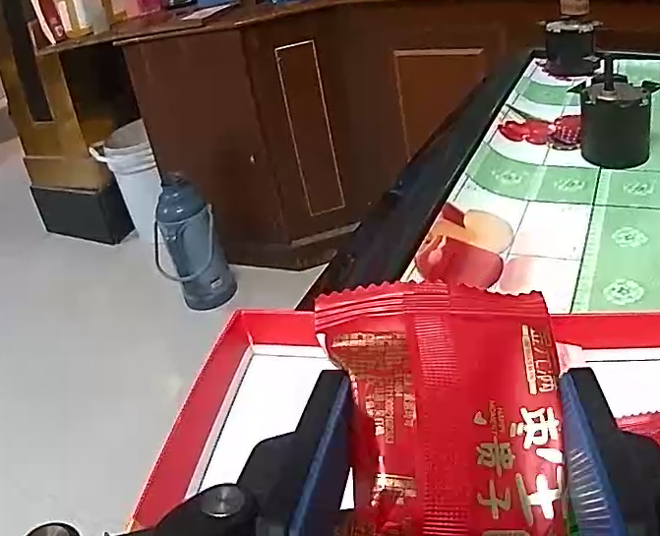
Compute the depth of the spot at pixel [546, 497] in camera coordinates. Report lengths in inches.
4.2 inches

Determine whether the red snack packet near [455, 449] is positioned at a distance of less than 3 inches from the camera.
nope

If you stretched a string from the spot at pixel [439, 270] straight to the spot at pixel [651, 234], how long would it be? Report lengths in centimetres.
14.4 centimetres

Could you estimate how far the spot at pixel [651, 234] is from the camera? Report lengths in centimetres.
35.3 centimetres

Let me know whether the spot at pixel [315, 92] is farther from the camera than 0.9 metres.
yep

